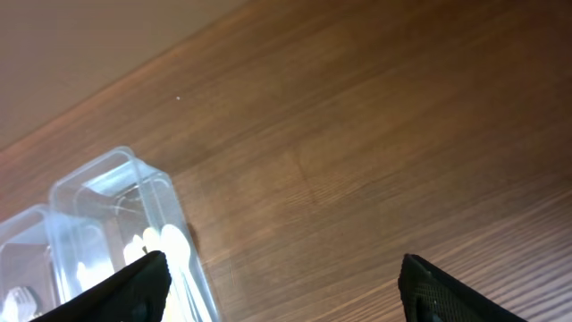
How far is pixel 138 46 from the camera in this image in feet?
1.640

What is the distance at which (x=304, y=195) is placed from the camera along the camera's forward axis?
41.2cm

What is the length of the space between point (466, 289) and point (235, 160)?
39.8 cm

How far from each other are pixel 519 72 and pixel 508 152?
0.119 metres

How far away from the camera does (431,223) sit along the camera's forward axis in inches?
14.58

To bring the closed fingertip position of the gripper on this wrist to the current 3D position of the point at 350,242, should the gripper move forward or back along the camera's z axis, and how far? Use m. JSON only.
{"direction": "forward", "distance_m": 0.289}

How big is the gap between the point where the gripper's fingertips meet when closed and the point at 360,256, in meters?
0.313

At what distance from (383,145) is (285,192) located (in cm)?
15.5

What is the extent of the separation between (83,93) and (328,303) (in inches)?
21.68

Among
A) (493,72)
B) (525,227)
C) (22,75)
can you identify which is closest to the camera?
(525,227)

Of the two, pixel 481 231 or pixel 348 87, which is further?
pixel 348 87

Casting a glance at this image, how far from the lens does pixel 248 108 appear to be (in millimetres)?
468

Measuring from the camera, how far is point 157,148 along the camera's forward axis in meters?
0.481

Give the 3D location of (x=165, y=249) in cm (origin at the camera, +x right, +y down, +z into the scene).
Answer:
(-17.5, 13.2, 42.9)

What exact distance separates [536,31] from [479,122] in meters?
0.162

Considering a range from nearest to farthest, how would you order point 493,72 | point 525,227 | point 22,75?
1. point 525,227
2. point 493,72
3. point 22,75

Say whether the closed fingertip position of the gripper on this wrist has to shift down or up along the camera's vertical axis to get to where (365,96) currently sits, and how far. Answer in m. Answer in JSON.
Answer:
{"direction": "up", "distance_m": 0.130}

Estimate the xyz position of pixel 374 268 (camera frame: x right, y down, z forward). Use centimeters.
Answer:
(11.7, 13.9, 36.9)

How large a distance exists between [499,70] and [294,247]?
1.245 feet

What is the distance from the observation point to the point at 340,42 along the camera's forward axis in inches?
18.35

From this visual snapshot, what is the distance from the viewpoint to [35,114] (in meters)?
0.522

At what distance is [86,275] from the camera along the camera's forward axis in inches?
17.57

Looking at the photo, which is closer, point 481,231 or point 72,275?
point 481,231

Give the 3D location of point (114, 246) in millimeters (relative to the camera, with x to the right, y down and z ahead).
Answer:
(-263, 135, 450)

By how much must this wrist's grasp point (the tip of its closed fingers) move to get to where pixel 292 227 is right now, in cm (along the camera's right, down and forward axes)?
(1.3, 5.9, 30.9)

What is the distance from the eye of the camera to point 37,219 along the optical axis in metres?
0.390

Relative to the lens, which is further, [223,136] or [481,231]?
[223,136]
